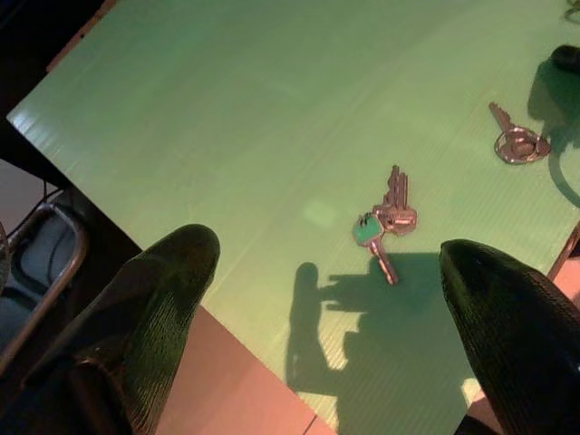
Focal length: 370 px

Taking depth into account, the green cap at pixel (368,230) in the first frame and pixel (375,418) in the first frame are 10.4 cm apart.
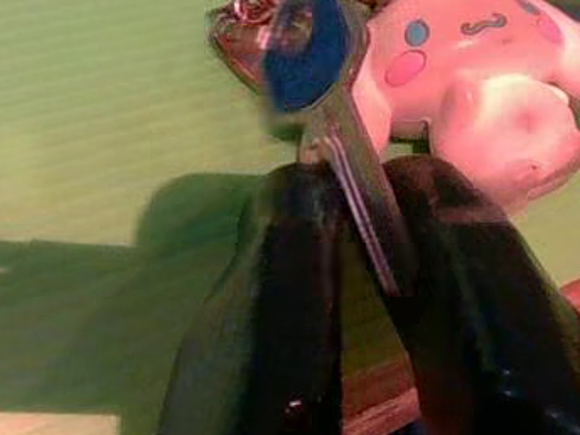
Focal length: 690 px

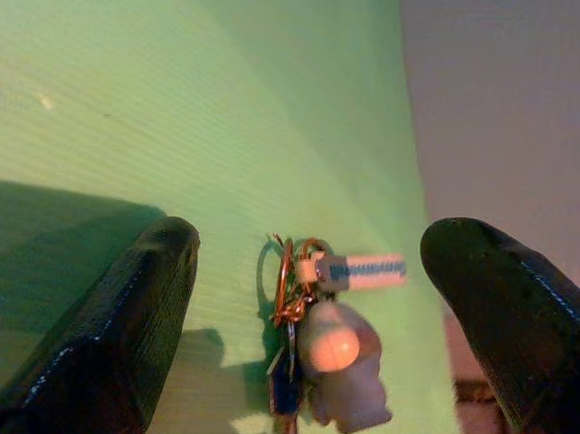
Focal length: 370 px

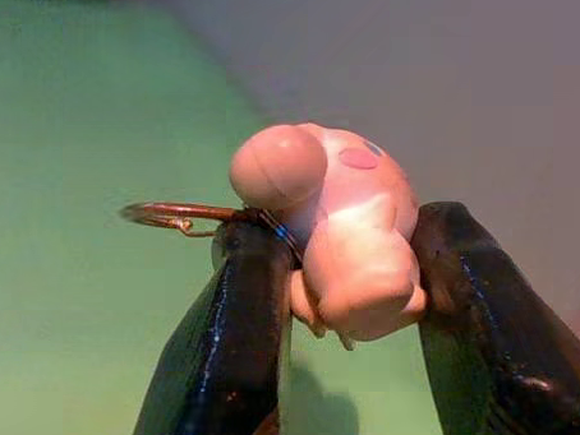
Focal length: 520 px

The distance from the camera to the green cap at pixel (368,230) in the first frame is 22.9 cm.
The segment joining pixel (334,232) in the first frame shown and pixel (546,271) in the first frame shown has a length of 11.8 cm.
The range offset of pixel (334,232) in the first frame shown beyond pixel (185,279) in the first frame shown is 15.9 cm.
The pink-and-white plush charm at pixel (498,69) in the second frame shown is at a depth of 11.1 cm.
